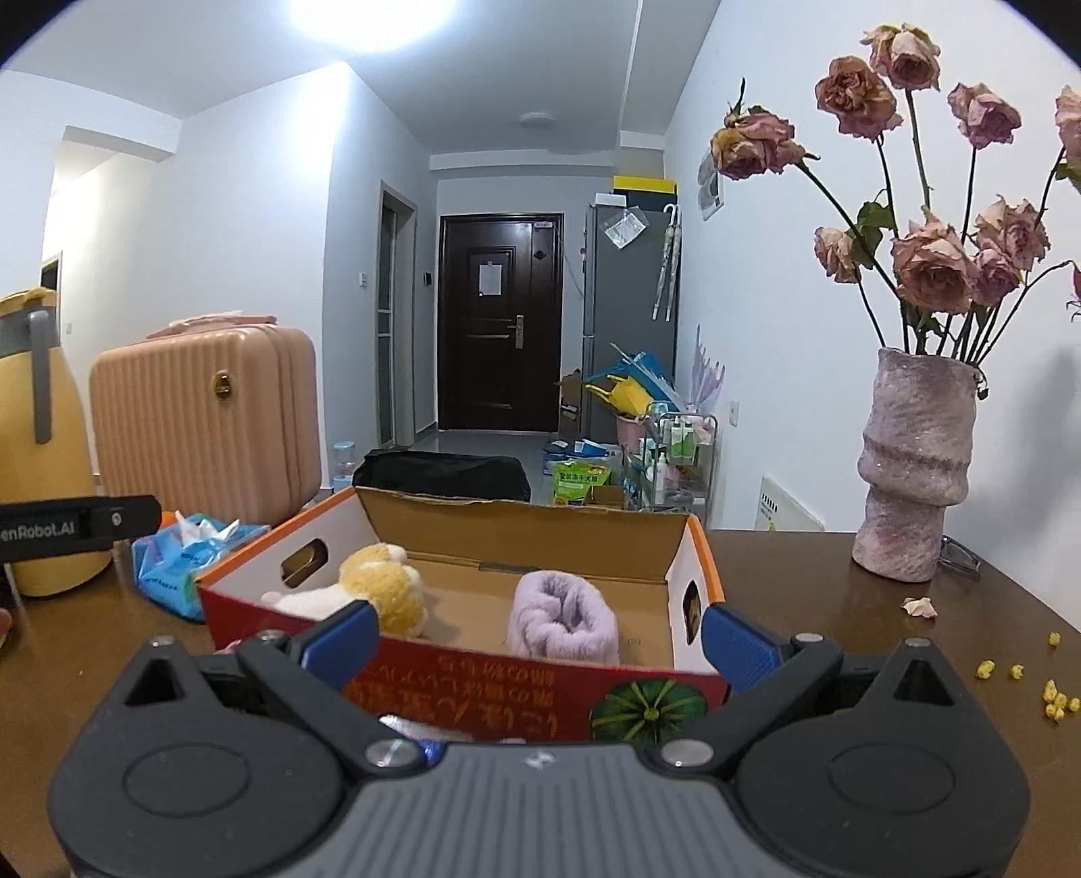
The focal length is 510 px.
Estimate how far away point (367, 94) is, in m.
2.423
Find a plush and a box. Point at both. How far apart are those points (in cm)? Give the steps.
Plush: at (561, 617), depth ≈ 31.3 cm
Box: at (456, 678), depth ≈ 24.3 cm
Gap in the image plane ≈ 5.8 cm
Depth gap = 31.3 - 24.3 = 7.0 cm
Distance = sqrt(gap in the image plane^2 + depth gap^2) = sqrt(5.8^2 + 7.0^2) = 9.1 cm
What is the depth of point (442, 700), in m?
0.251
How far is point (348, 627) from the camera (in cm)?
11.0
